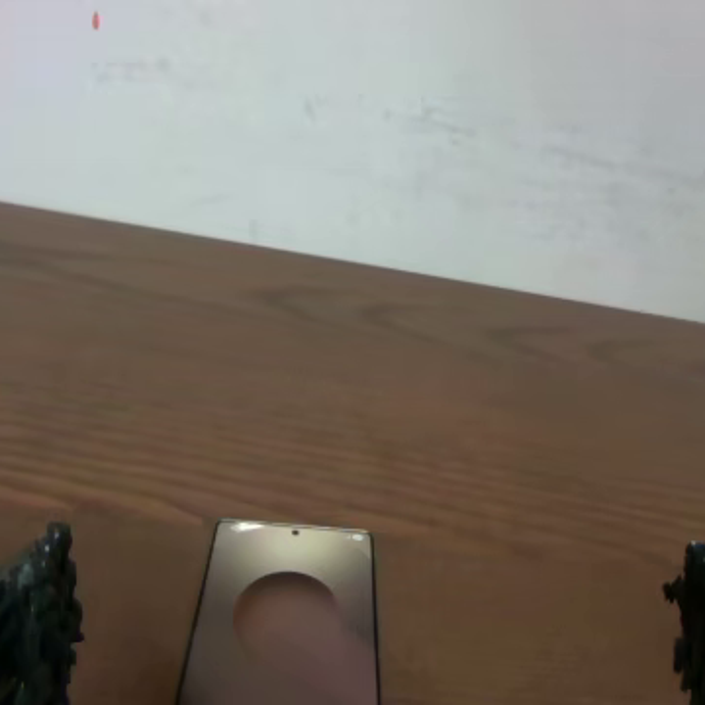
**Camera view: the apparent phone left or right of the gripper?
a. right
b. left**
b

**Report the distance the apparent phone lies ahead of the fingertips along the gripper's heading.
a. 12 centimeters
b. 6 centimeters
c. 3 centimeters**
a

